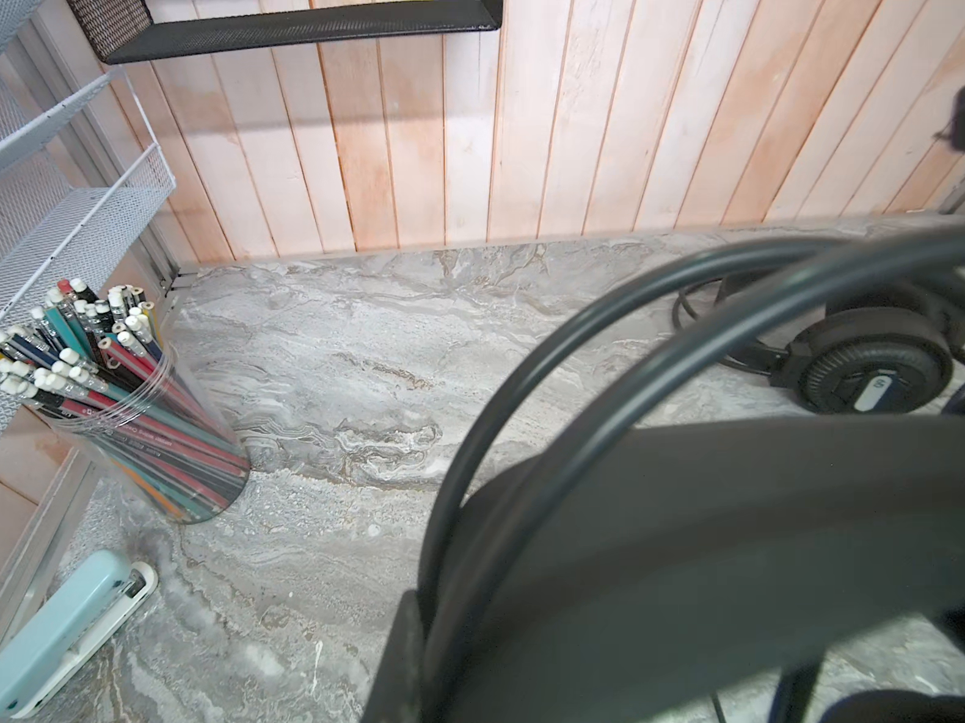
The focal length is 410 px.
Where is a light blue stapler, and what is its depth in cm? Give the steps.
Pixel: (107, 587)
Opposite edges: (35, 614), (85, 661)
Span in the image = √((85 − 35)² + (661 − 614)²) = 69 px
Physical span ≈ 4.8 cm
Depth = focal length × physical span / span in the image = 410 × 4.8 / 69 = 28.5 cm
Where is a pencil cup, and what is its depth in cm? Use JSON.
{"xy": [168, 443], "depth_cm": 30.2}
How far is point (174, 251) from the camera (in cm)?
61.8
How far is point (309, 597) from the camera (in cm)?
32.0
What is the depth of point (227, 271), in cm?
58.4
